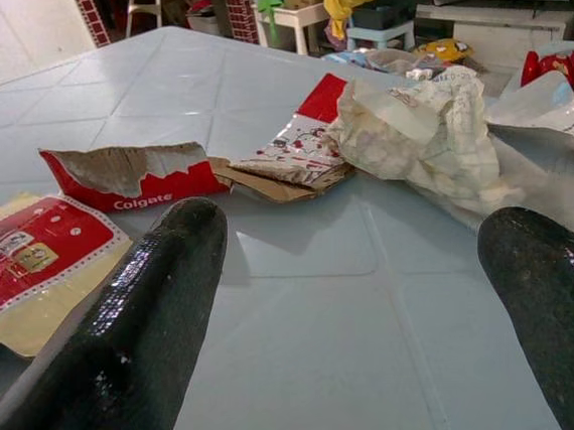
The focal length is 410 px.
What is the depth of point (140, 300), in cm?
6.4
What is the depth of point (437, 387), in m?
0.16
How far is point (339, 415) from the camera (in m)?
0.16
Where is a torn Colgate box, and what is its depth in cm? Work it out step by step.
Pixel: (132, 173)
Edge pixels: (57, 182), (216, 173)
Size in pixels = √((216 − 57)² + (182 − 173)²) = 159 px
True size ≈ 10.8 cm
Depth = focal length × true size / size in pixels = 410 × 10.8 / 159 = 27.8 cm
